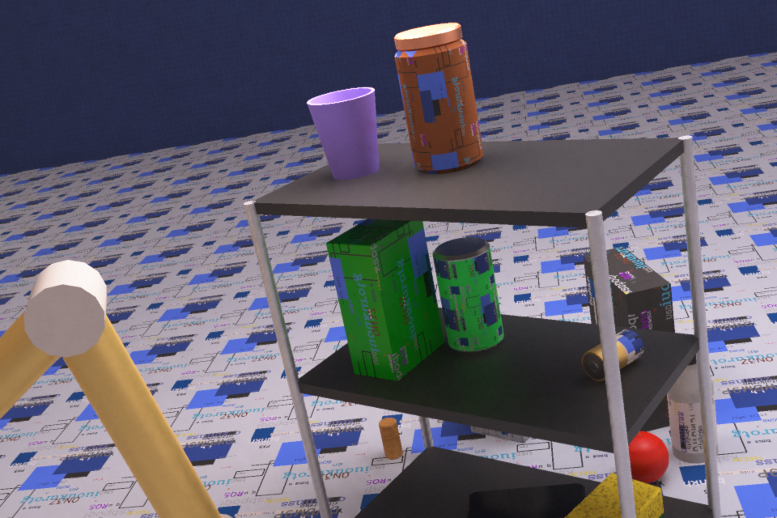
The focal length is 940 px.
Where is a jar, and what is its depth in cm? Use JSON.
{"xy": [439, 99], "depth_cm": 95.5}
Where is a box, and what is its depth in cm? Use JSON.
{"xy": [386, 296], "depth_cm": 102.6}
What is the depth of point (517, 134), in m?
3.032
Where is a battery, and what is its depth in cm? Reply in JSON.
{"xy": [626, 352], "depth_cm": 97.1}
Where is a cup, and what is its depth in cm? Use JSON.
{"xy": [347, 131], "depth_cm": 101.4}
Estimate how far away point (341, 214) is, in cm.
95.3
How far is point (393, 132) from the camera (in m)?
3.414
